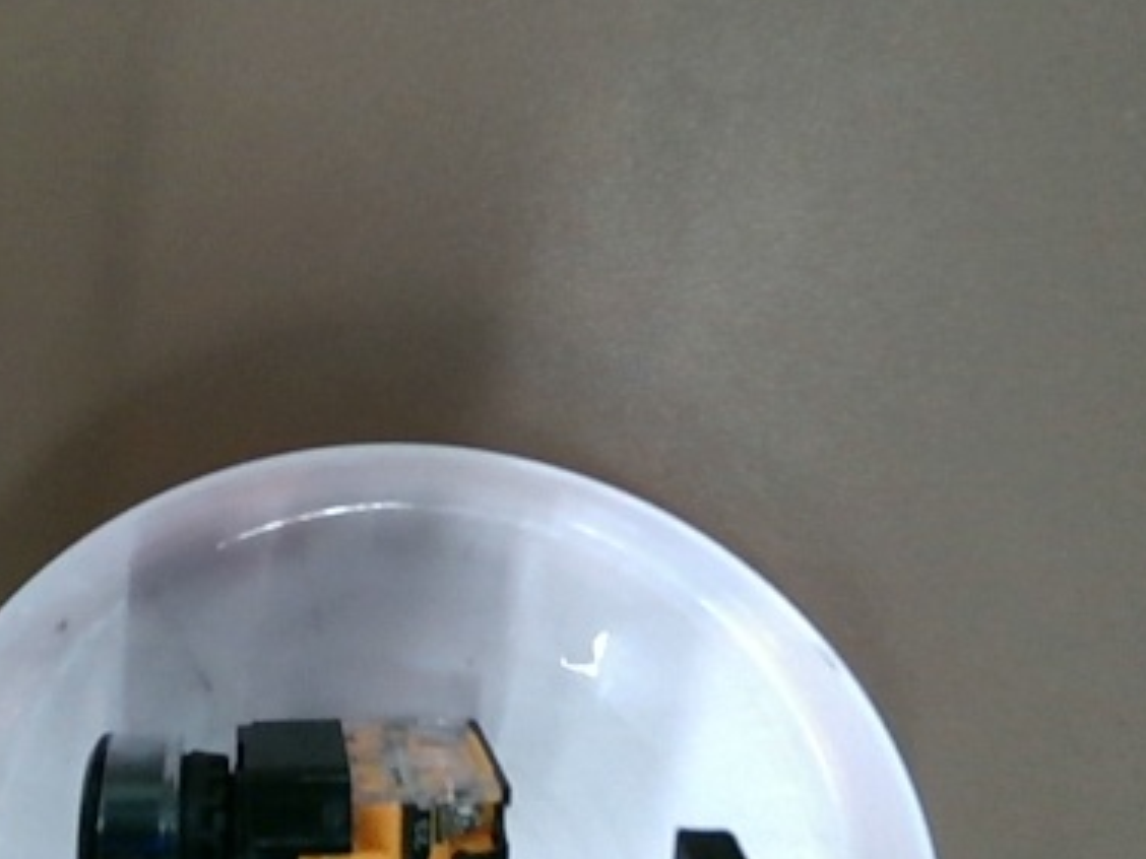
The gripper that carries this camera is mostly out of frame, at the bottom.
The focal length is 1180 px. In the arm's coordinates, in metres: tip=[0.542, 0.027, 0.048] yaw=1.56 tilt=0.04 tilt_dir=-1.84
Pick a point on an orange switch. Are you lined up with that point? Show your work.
Orange switch: pixel (303, 839)
Spot straight below the gripper: (350, 796)
Error right in the image ≈ -0.007 m
Error up in the image ≈ -0.005 m
Image right, in the arm's axes = (cos(yaw), sin(yaw)) = (cos(1.56), sin(1.56)) = (0.011, 1.000)
Image up, in the arm's axes = (-sin(yaw), cos(yaw)) = (-1.000, 0.011)
Move = error right × image right + error up × image up = -0.007 × (0.011, 1.000) + (-0.005) × (-1.000, 0.011) = (0.005, -0.007) m
Goal = tip + move = (0.542, 0.027) + (0.005, -0.007) = (0.547, 0.020) m
Length of the move = √(0.005² + (-0.007)²) = 0.009 m
Lined up (within 0.02 m)? 0.009 < 0.02, so yes
